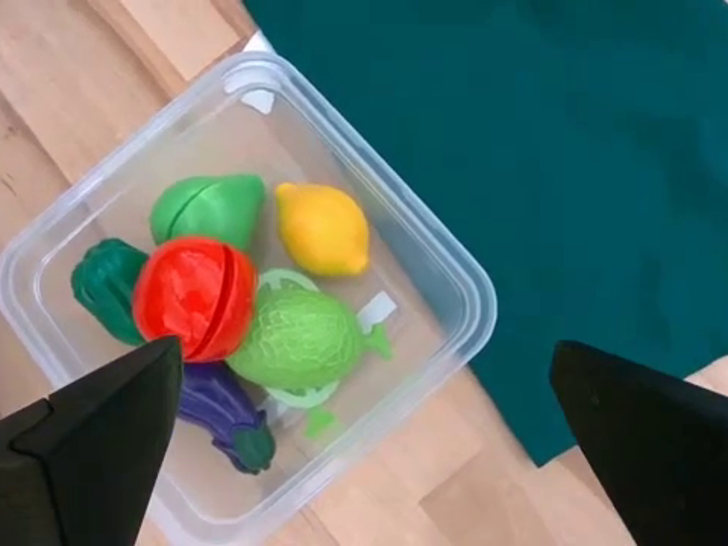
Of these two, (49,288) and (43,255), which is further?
(49,288)

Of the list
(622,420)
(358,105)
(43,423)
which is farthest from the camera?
(358,105)

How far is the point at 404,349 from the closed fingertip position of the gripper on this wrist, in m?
0.161

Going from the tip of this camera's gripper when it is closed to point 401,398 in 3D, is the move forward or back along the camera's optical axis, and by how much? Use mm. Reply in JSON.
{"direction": "forward", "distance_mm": 95}

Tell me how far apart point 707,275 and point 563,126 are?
0.353 feet

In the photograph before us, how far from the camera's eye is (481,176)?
0.279 metres

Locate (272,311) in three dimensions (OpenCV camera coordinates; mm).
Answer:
(-42, 17, 221)

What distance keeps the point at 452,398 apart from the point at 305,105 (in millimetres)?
166

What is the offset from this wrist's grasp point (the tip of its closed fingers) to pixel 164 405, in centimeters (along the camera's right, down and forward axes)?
(-3.8, 0.6, -1.8)

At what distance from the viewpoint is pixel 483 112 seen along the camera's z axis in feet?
0.929

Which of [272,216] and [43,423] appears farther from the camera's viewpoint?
[272,216]

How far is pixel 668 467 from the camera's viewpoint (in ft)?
0.273

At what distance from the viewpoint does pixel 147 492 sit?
8.5 centimetres

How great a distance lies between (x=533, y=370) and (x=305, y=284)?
0.128 metres

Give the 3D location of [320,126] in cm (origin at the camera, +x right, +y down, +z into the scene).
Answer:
(-2.0, -6.7, 22.5)

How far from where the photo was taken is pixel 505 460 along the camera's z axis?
0.263 m

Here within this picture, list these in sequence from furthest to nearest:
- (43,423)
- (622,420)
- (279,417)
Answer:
(279,417)
(622,420)
(43,423)

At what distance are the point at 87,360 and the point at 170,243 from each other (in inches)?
4.71

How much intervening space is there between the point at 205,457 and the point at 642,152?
288mm

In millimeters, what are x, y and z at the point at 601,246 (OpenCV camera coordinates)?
(126, -14, 276)

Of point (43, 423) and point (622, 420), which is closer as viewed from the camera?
point (43, 423)

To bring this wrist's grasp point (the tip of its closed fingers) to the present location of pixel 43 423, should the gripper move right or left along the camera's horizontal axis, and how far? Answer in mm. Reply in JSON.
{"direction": "left", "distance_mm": 43}

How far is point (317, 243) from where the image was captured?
23.6 cm

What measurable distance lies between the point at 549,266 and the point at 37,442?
0.259m

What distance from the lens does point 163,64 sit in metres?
0.288

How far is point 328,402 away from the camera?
26.5cm

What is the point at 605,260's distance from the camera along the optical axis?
0.902ft
